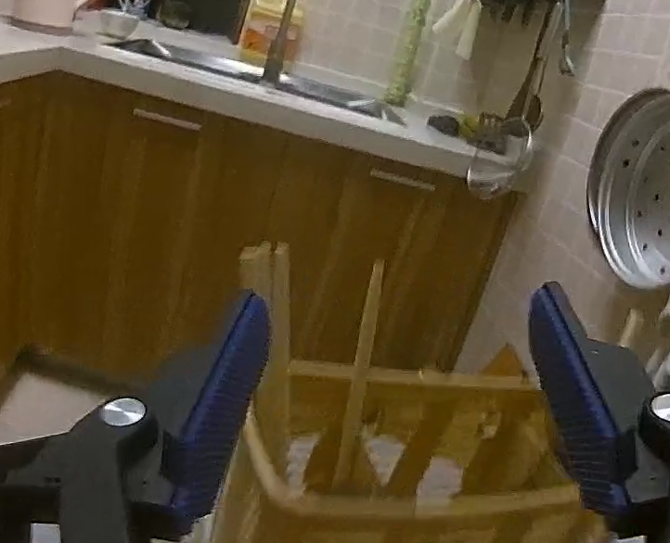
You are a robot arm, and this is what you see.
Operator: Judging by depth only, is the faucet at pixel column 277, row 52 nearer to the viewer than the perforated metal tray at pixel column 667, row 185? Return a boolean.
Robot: false
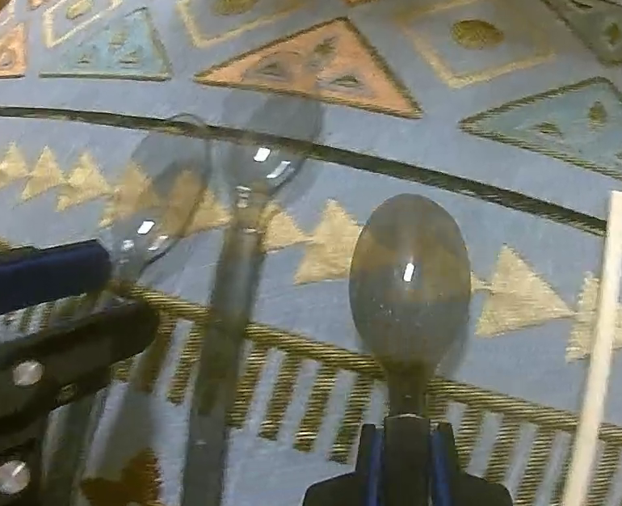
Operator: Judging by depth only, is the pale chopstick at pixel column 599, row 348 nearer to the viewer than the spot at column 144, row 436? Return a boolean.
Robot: true
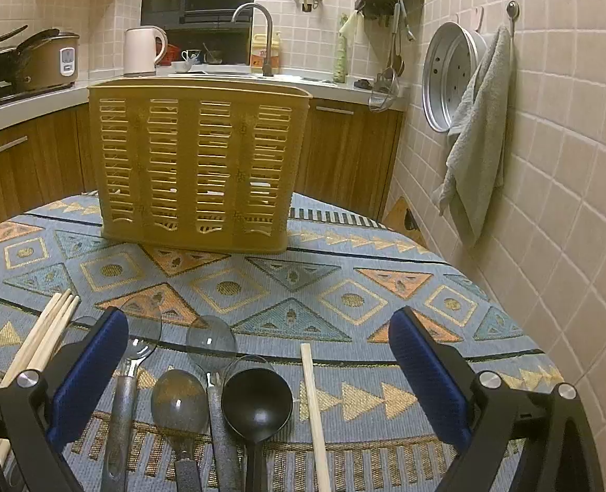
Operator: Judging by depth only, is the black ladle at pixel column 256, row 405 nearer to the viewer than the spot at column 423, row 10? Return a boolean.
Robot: true
